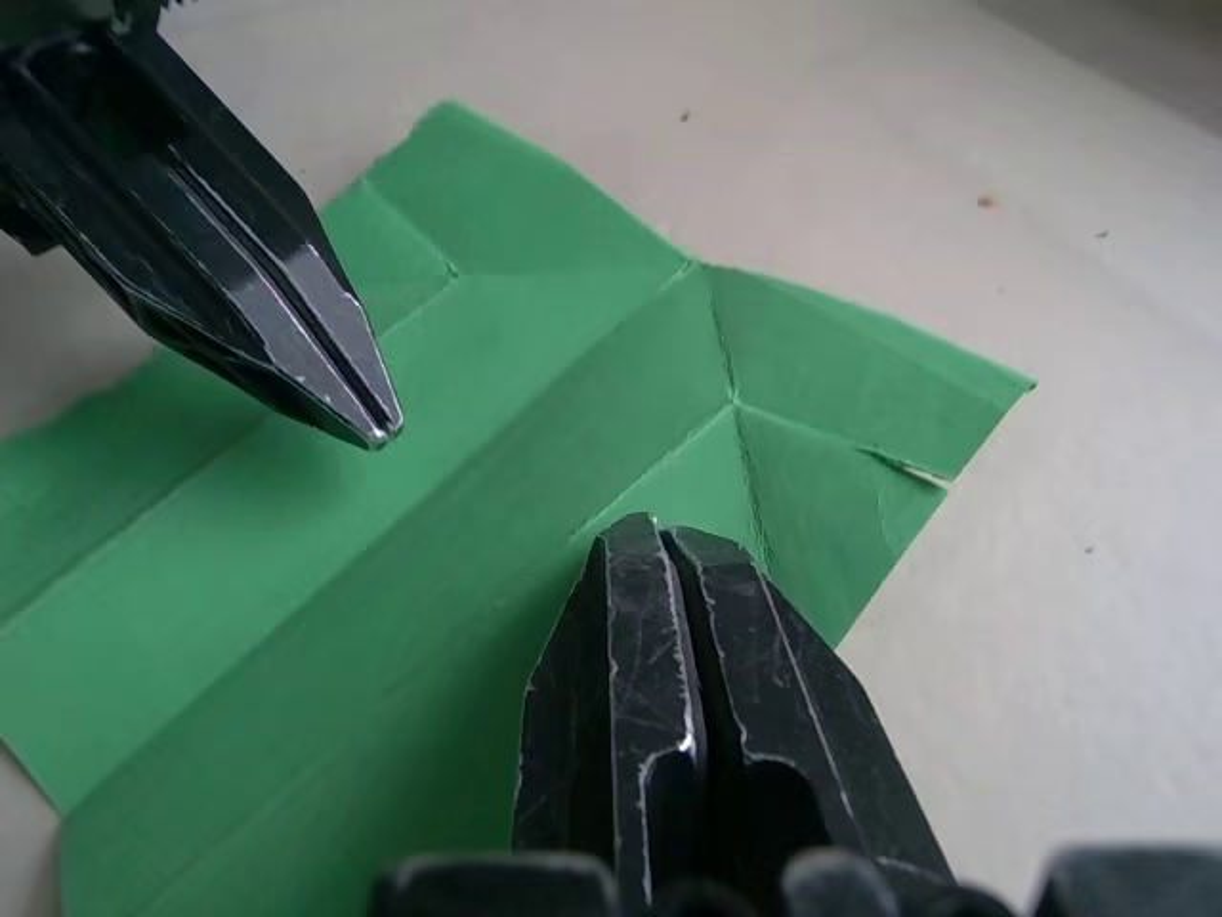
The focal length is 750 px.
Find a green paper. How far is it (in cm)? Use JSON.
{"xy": [273, 631], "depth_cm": 11.7}
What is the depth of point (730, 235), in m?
0.164
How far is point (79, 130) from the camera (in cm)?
11.4
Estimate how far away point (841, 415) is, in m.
0.125
